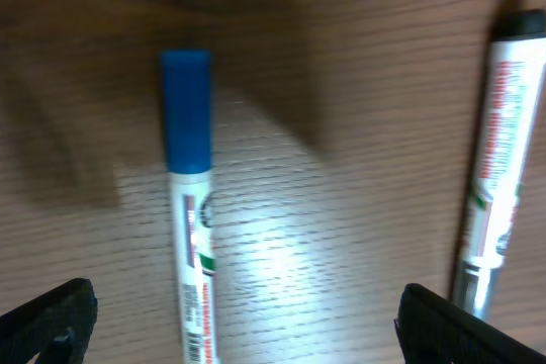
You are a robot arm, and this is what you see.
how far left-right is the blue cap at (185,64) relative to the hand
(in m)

left 0.017

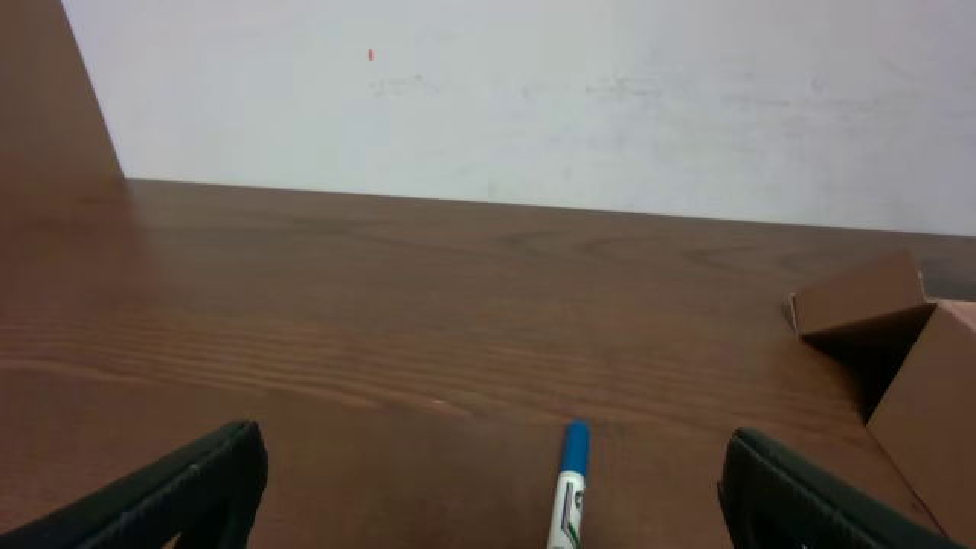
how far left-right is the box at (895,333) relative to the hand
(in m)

right 0.270

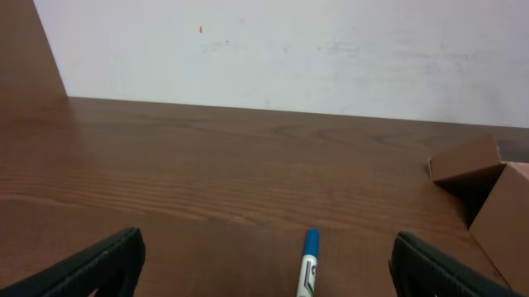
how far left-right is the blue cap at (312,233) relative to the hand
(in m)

right 0.053

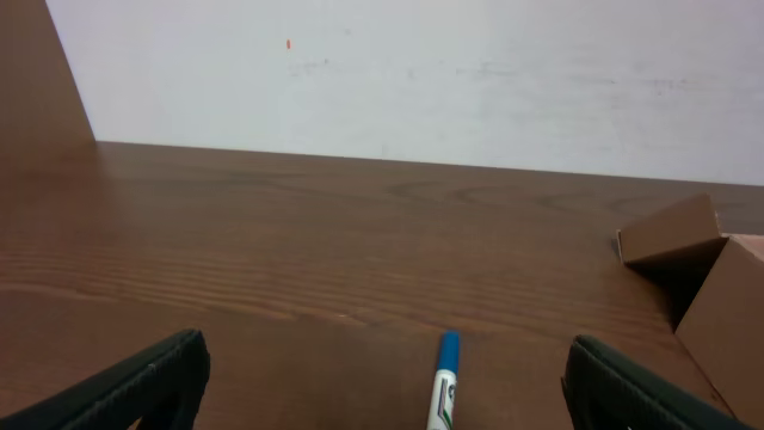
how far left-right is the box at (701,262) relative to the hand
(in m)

right 0.272

